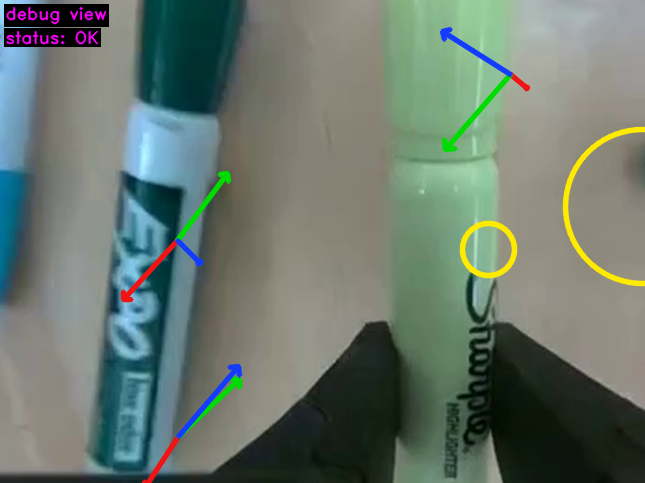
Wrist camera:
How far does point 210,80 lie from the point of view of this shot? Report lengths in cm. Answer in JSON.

{"answer_cm": 11.0}

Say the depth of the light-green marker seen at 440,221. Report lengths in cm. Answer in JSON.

{"answer_cm": 8.4}

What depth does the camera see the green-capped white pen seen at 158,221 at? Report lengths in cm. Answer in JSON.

{"answer_cm": 11.5}

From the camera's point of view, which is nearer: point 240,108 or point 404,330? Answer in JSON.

{"answer": "point 404,330"}

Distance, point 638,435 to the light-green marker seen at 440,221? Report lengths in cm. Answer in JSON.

{"answer_cm": 3.7}

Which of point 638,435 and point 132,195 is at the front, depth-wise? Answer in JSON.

{"answer": "point 638,435"}

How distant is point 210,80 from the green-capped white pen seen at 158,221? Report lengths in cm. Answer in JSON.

{"answer_cm": 2.8}

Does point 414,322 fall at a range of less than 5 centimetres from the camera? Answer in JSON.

{"answer": false}

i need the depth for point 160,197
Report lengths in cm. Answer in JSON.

{"answer_cm": 11.4}

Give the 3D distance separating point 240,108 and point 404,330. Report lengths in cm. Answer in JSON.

{"answer_cm": 5.9}

